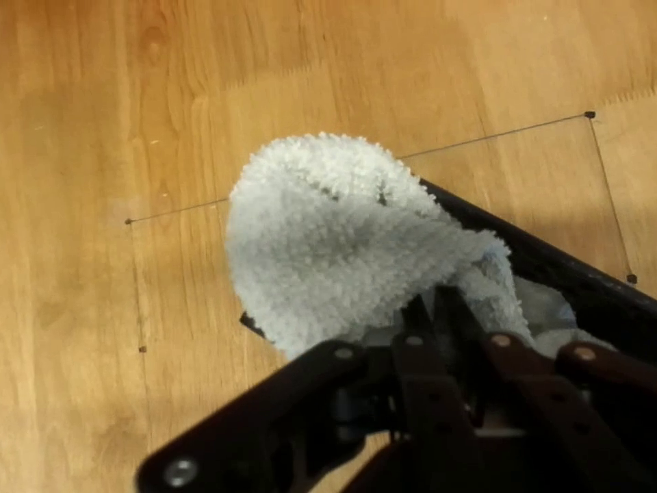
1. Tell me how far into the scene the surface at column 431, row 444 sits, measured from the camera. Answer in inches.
3 inches
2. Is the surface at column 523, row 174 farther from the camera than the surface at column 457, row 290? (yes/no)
yes
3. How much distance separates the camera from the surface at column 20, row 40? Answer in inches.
15 inches
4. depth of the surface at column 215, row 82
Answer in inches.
14 inches
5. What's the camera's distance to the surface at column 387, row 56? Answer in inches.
13 inches
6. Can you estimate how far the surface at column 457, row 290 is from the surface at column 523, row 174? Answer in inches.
7 inches
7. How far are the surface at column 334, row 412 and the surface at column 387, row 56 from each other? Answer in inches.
11 inches
